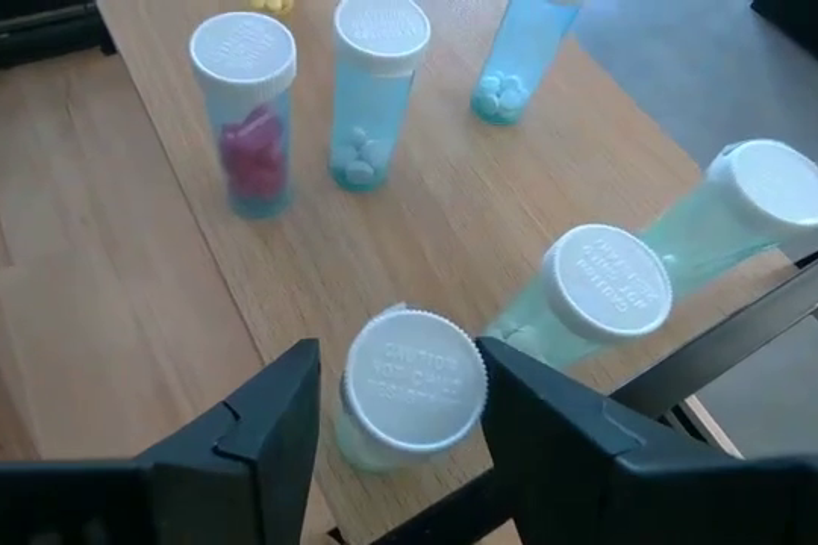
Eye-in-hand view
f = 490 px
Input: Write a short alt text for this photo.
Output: A black gripper reaches toward a white-capped bottle on a wooden table with several similar bottles around it.
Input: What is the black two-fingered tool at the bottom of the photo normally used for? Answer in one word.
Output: Gripping
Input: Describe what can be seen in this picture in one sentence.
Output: Several translucent blue and green bottles with white lids, some with pill-like items inside, stand on a wooden surface as a black gripper closes around one of them.
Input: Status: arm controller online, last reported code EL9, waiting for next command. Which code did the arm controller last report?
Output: The arm controller last reported code EL9.
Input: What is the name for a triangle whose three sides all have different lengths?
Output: A scalene triangle
Input: I'm curious how wide the white cap at 412,379 is. I need it in millimeters.
Output: That'd be about 26 mm.
